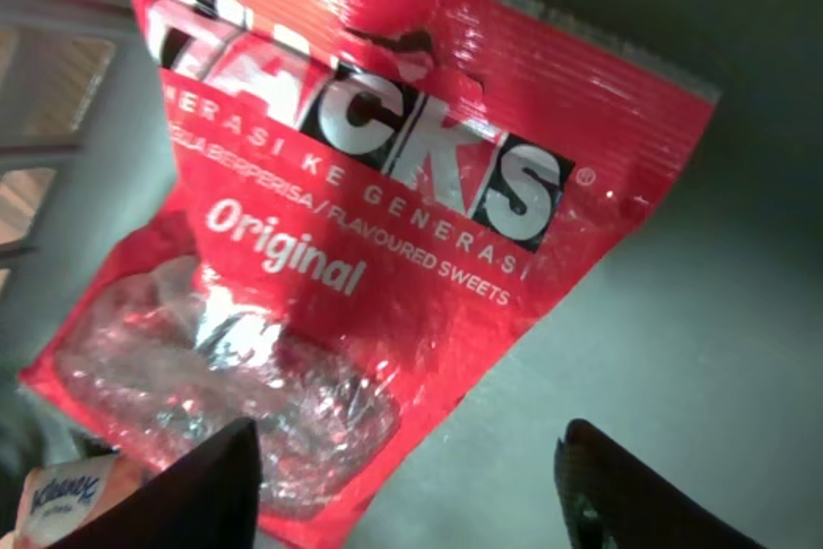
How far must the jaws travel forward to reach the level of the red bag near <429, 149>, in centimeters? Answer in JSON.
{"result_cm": 2.8}
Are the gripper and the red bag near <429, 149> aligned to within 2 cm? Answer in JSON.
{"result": false}
